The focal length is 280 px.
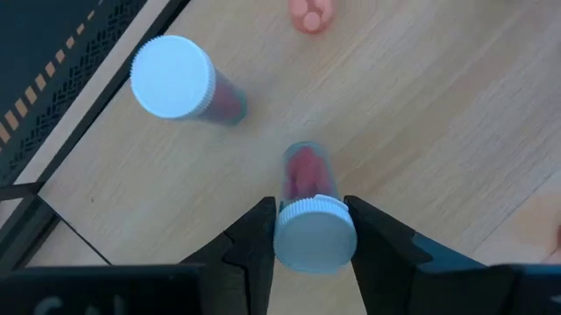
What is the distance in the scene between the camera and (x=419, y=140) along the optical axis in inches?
5.41

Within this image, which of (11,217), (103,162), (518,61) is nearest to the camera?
(518,61)

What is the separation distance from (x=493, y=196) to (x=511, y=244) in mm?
25

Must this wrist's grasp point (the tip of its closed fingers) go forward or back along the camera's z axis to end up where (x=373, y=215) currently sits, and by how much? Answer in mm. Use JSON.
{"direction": "back", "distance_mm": 23}

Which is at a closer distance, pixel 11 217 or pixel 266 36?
pixel 266 36

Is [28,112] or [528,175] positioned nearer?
[528,175]

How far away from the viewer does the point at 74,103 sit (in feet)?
0.53

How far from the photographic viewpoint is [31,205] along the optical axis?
18.6 centimetres

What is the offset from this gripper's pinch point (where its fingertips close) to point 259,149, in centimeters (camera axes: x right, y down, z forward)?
(-2.2, -2.5, 3.4)

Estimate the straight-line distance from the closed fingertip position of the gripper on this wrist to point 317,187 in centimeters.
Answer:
1.2

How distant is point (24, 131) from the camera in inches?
6.47

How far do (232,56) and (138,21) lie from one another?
2.39 inches

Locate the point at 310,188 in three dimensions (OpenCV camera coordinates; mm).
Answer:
(10, 10, 102)

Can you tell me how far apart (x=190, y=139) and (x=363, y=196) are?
3.64 inches

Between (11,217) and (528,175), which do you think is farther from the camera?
(11,217)

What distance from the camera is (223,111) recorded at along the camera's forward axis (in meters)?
0.11

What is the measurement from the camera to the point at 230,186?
14.6cm

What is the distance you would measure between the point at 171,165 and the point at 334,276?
101 millimetres

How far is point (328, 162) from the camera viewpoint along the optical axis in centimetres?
14.1

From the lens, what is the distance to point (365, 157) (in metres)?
0.14

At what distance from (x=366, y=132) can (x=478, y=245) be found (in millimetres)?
78

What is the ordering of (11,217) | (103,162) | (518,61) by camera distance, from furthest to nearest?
(11,217) > (103,162) > (518,61)

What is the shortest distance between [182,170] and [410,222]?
0.389ft

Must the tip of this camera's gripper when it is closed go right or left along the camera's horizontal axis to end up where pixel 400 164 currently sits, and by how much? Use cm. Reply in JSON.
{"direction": "right", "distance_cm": 4.7}

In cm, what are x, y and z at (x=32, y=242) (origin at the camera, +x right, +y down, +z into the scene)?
(-17.1, 5.6, 19.2)

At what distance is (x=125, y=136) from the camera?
150 millimetres

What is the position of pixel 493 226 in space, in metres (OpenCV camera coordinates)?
(0.102, 0.032, 0.136)
